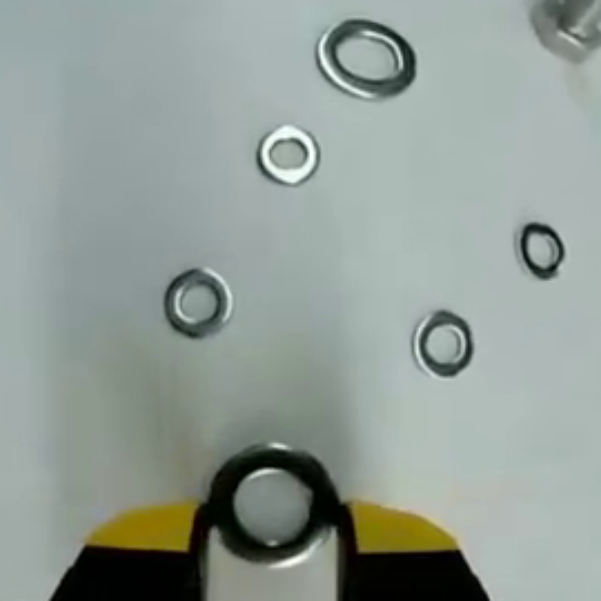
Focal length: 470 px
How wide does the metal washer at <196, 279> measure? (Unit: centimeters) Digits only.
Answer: 1.9
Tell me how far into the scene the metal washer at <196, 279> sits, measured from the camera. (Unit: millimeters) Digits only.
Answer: 132
